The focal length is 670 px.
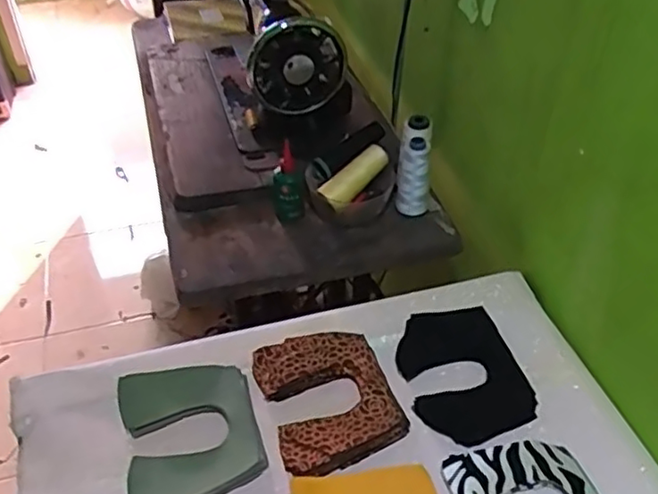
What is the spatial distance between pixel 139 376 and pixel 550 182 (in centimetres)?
50.9

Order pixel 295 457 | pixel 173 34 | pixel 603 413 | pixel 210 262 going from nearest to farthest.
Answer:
pixel 295 457 → pixel 603 413 → pixel 210 262 → pixel 173 34

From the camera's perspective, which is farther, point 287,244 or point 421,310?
point 287,244

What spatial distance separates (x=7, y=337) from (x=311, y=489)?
1.447m

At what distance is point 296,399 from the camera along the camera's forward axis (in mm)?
720

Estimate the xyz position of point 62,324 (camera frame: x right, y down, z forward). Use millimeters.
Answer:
(-735, 214, 1830)

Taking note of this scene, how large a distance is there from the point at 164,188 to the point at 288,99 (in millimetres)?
225

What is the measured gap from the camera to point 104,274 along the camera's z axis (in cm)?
205.6

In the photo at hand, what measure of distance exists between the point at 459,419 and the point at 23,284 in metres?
1.706

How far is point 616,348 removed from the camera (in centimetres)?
68.4

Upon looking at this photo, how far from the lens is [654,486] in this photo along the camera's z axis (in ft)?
2.172

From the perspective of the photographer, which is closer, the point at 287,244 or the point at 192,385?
the point at 192,385

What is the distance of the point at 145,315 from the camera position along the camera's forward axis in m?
1.814

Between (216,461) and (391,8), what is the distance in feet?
3.316

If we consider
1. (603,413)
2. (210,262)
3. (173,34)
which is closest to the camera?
(603,413)

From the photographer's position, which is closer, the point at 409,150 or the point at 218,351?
the point at 218,351

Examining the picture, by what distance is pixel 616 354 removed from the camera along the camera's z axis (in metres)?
0.683

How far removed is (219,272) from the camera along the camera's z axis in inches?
34.40

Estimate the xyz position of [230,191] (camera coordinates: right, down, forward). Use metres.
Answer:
(-0.145, -0.082, 0.988)

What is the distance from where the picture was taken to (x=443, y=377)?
73.0 cm

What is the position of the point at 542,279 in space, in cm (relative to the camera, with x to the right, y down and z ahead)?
(25.9, 3.9, 81.4)

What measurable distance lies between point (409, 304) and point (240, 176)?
35.2 cm

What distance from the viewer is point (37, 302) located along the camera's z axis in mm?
1909
